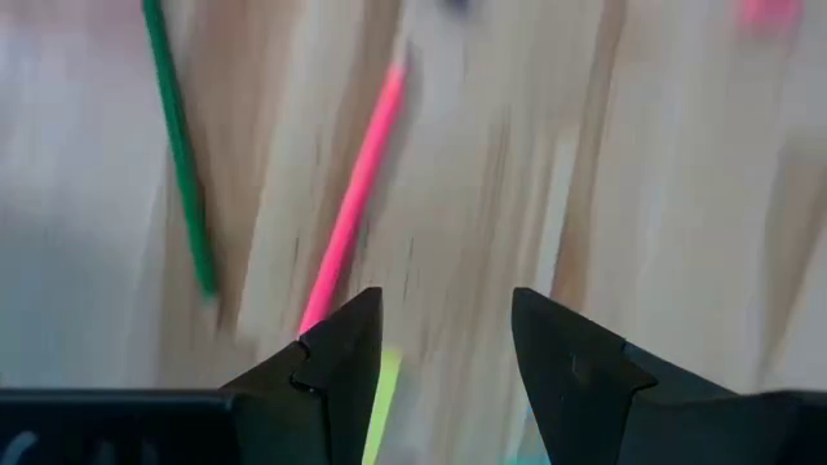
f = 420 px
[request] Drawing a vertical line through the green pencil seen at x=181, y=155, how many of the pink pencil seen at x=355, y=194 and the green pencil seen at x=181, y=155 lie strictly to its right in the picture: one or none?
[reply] one
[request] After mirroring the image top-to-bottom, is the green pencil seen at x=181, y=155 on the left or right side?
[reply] left
